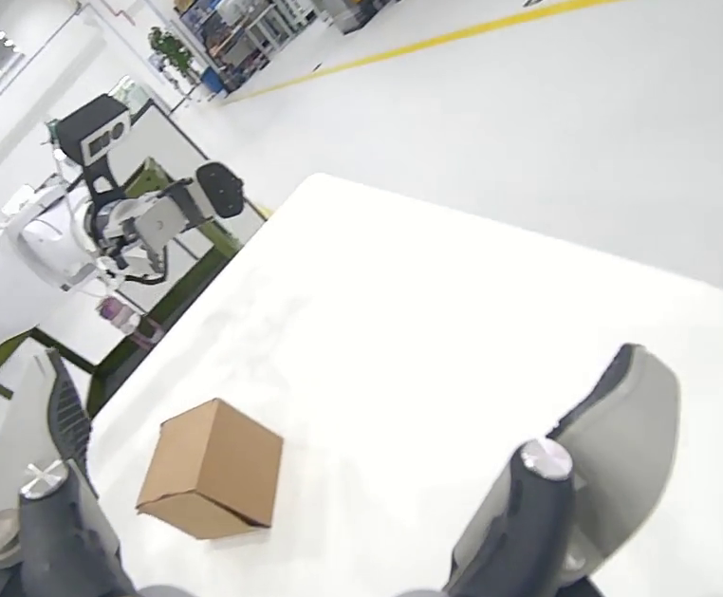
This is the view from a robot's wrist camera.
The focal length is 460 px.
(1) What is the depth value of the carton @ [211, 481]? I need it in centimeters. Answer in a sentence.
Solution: The picture puts the carton @ [211, 481] at a depth of 32 cm.
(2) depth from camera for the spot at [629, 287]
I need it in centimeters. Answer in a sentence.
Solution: Judging by eye, the spot at [629, 287] is 29 cm from the camera.
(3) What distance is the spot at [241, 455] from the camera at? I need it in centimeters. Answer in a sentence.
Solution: The range from the camera to the spot at [241, 455] is 36 cm.
